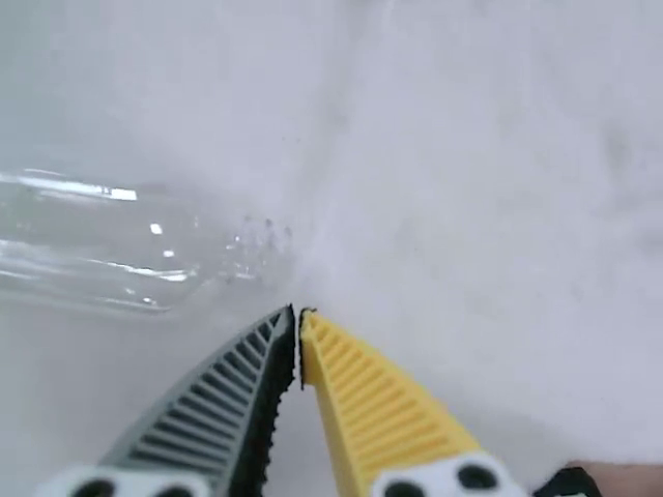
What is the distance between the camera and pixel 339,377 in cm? around 10.8 centimetres
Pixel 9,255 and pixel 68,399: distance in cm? around 6.2 centimetres
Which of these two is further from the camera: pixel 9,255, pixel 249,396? pixel 9,255
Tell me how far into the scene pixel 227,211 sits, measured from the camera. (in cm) around 15.8 centimetres
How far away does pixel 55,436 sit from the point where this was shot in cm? around 19.6 centimetres
